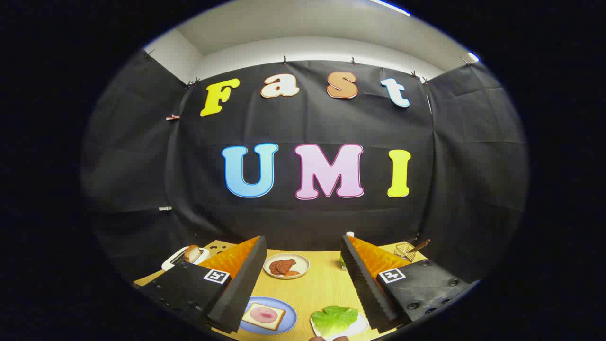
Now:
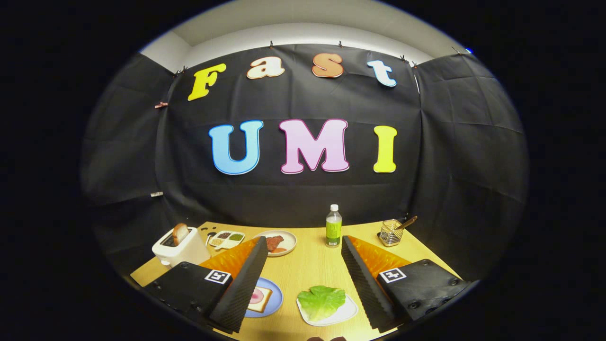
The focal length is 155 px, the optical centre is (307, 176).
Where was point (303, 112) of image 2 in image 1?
[318, 135]
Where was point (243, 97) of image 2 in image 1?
[257, 117]
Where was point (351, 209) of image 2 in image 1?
[364, 233]
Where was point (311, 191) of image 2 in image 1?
[325, 215]
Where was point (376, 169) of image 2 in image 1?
[390, 194]
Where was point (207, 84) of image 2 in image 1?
[220, 100]
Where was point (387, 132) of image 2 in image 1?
[402, 156]
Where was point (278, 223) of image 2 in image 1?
[290, 246]
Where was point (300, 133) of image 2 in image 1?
[316, 158]
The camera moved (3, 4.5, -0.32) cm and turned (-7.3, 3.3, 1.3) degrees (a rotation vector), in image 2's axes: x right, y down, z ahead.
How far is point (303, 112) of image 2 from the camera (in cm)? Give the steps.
Same point in image 1: (318, 135)
Lens distortion: too large to triangulate
Depth by eye ≈ 73.6 cm
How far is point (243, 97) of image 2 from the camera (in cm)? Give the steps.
Same point in image 1: (257, 117)
Lens distortion: too large to triangulate
Depth by eye ≈ 71.3 cm
